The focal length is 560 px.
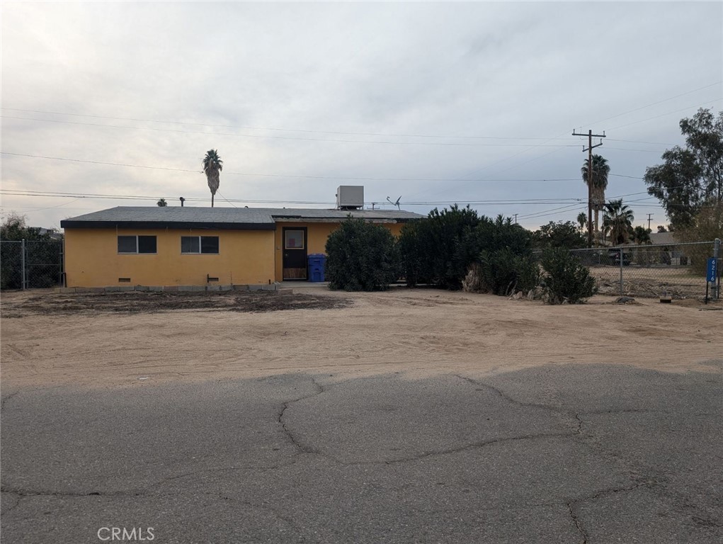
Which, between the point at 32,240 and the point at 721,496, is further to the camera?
the point at 32,240

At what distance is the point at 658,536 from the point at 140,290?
19.6 metres

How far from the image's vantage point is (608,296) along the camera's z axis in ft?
58.4

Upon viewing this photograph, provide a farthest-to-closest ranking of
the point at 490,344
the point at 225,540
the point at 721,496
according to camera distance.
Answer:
the point at 490,344 → the point at 721,496 → the point at 225,540

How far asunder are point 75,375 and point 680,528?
692cm

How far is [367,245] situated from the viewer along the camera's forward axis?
20.5m

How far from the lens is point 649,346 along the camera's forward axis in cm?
971

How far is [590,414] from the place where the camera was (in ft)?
18.7

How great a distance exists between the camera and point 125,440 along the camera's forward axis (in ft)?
16.0

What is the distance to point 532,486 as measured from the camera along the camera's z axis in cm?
398

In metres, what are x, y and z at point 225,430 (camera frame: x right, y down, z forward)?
(-1.24, 1.44, 5.13)

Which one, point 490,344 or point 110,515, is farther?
point 490,344

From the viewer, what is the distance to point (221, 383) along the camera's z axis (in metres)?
6.96

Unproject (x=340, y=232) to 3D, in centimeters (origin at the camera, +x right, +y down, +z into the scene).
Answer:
(-79, -145, 2083)

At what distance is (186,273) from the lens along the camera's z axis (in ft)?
69.9

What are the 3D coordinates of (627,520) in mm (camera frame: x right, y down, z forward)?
(1670, 1557, 3529)

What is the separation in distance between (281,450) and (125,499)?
4.16 ft

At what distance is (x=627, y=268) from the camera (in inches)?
1232

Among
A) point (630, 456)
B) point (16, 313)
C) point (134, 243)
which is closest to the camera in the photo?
point (630, 456)

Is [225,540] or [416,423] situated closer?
[225,540]

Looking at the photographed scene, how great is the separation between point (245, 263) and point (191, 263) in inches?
78.8

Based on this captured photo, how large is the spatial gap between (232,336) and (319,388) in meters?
3.98

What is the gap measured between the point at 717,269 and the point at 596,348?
25.8 feet
